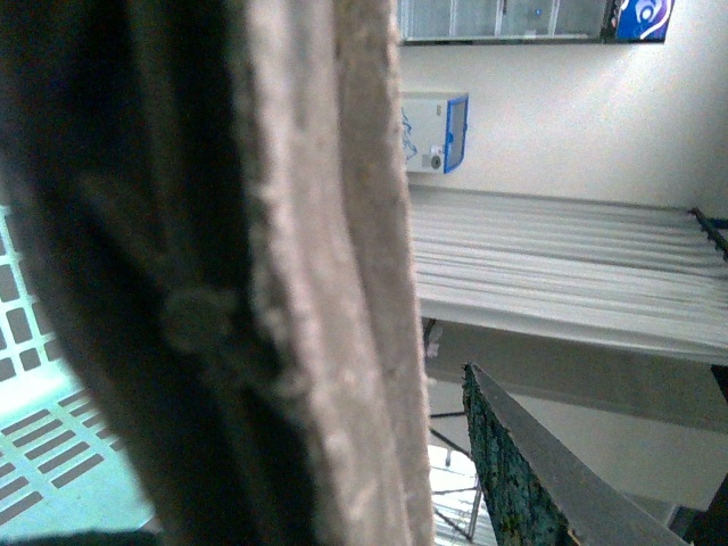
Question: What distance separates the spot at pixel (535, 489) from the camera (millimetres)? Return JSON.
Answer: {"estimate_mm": 66}

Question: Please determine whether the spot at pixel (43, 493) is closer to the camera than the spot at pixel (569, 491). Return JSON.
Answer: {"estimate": false}

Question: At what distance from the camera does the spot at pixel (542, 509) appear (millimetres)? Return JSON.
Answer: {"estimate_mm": 64}

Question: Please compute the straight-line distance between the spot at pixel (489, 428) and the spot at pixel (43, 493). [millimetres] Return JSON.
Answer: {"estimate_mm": 260}

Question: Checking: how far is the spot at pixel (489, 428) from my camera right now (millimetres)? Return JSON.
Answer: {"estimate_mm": 82}

